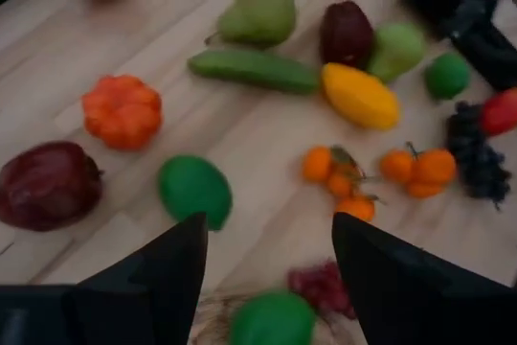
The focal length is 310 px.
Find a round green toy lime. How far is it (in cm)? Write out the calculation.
Location: (193, 186)
Edges: (159, 181), (232, 200)
Apparent span = sqrt((232 - 159)^2 + (200 - 181)^2) = 75 px
Physical span: about 7.5 cm
Depth = focal length * physical span / apparent span = 310 * 7.5 / 75 = 31.0 cm
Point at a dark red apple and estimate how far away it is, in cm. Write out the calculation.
Location: (45, 193)
Edges: (23, 153), (65, 225)
Apparent span = sqrt((65 - 23)^2 + (225 - 153)^2) = 83 px
Physical span: about 7.1 cm
Depth = focal length * physical span / apparent span = 310 * 7.1 / 83 = 26.5 cm
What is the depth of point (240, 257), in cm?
35.6
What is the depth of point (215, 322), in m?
0.323
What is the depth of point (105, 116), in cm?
29.3
